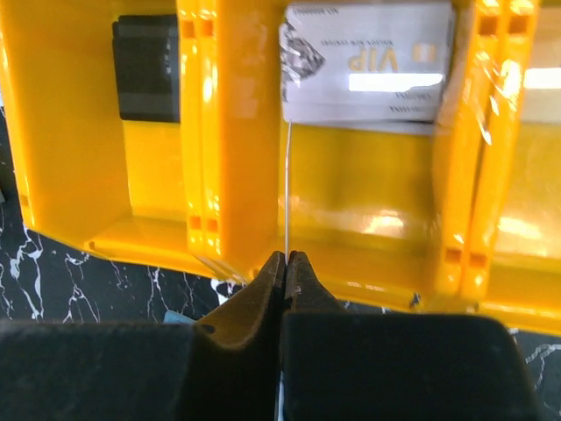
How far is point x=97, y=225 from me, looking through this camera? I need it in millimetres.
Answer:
around 278 mm
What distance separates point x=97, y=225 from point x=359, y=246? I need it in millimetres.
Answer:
around 185 mm
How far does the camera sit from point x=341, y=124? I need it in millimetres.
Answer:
around 221 mm
